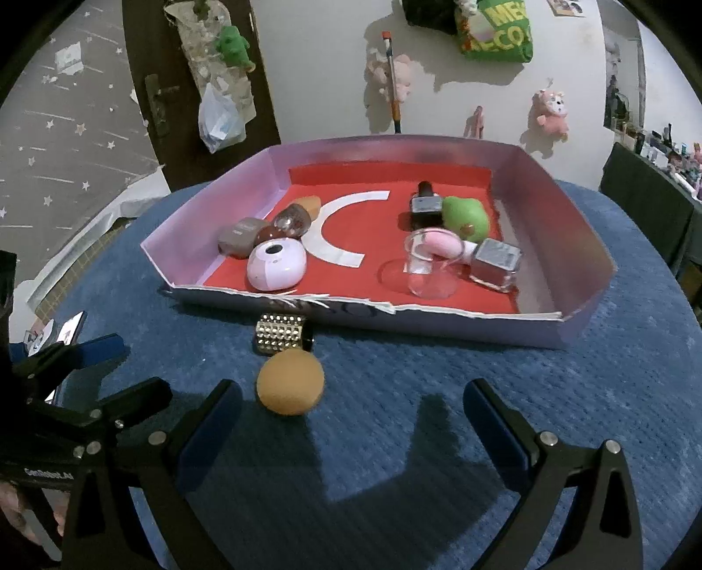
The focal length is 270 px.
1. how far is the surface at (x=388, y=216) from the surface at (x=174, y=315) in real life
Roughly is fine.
22 cm
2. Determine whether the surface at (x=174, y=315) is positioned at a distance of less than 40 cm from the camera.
yes
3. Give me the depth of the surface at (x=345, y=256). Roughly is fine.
22 cm
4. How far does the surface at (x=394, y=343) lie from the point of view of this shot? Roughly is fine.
16 cm
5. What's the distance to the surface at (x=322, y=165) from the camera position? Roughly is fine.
30 cm
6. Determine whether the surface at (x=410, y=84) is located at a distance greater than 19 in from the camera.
yes
